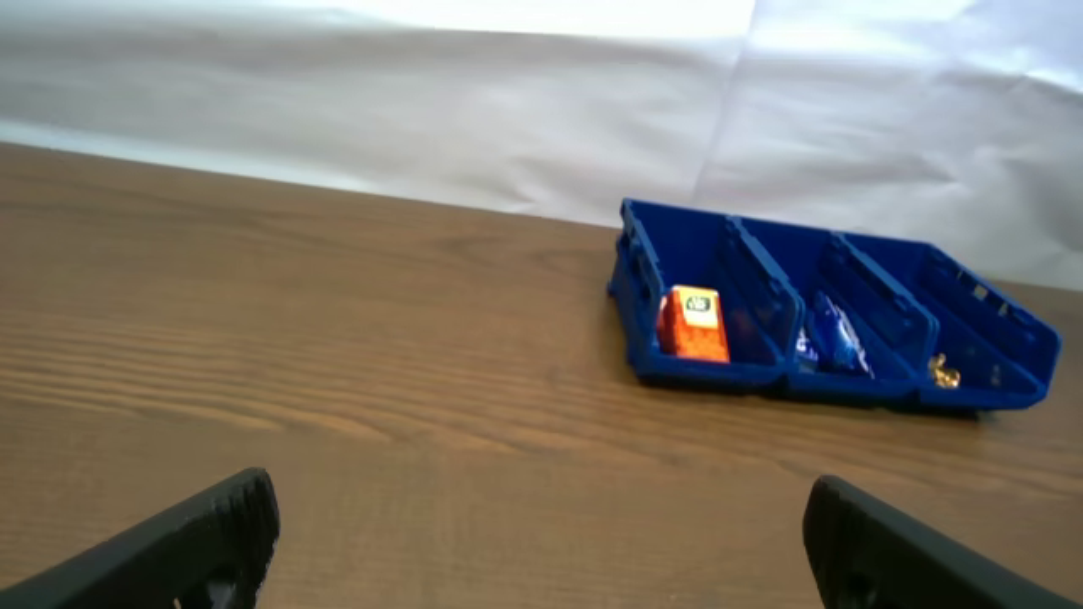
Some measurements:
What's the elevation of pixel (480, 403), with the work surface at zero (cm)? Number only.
0.0
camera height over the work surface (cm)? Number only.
24.7
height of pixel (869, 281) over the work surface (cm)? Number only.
7.3
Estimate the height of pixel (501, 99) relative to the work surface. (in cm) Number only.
12.2
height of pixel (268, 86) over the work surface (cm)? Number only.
9.8
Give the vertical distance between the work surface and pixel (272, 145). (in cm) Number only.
3.8
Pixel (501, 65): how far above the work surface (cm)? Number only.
15.3
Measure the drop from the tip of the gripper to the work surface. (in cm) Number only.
16.5
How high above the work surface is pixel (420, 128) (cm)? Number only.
8.0
